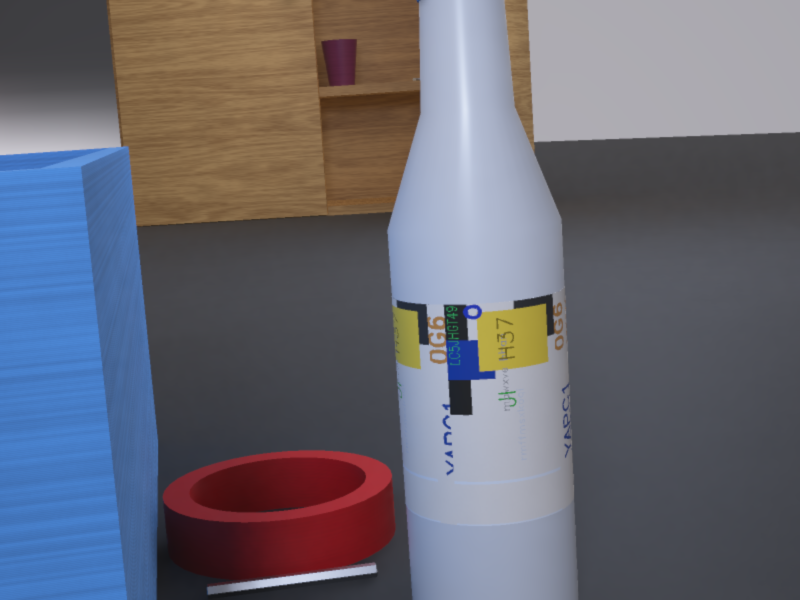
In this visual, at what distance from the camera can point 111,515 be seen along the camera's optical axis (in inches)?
11.02

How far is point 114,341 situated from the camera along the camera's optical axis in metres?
0.34

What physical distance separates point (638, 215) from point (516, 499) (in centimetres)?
150.0

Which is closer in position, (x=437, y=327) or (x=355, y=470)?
(x=437, y=327)

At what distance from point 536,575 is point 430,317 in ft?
0.31

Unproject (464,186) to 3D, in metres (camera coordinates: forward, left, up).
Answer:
(0.382, -0.021, 0.037)

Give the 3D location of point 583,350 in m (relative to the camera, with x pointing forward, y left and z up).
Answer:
(0.859, -0.133, -0.037)

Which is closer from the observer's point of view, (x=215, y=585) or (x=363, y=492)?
(x=215, y=585)

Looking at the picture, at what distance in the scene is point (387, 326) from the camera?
101.1 centimetres

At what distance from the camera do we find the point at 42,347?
0.891 feet

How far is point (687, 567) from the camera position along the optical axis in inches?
17.69

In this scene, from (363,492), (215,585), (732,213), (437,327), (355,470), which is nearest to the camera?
(437,327)

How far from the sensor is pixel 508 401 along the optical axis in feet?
1.27

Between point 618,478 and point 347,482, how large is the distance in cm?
13.0

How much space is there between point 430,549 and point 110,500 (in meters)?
0.15

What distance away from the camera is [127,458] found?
1.130ft

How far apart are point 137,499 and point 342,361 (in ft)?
1.64

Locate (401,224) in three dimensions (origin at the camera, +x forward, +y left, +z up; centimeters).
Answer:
(39.3, -0.1, 2.5)

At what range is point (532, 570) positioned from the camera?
398mm

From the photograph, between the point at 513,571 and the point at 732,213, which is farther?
the point at 732,213

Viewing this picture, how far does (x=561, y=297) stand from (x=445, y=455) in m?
0.07

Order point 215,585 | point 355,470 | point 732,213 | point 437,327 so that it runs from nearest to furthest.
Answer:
point 437,327 → point 215,585 → point 355,470 → point 732,213

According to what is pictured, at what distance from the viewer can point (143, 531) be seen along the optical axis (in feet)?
1.31
